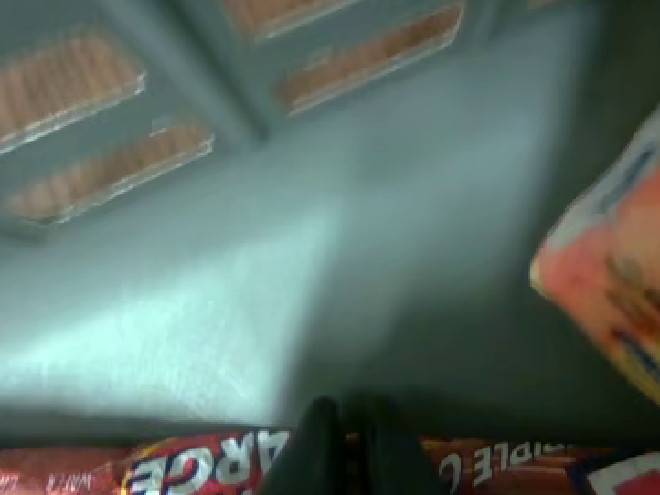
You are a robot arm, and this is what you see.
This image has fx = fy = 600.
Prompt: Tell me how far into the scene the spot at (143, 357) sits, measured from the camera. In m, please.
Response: 0.094

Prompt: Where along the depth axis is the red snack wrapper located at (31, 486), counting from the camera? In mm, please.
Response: 77

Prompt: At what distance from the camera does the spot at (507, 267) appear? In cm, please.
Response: 9.4

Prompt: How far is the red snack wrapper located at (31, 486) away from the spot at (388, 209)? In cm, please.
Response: 6.2

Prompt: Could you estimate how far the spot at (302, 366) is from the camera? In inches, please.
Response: 3.7

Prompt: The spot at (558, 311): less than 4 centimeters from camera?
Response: no

